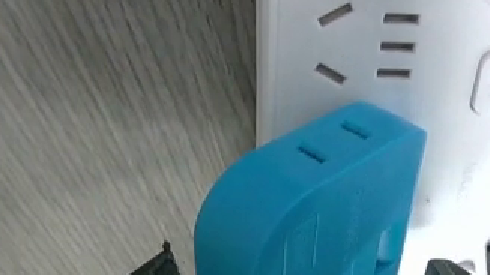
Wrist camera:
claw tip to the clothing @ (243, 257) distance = Clothing not visible
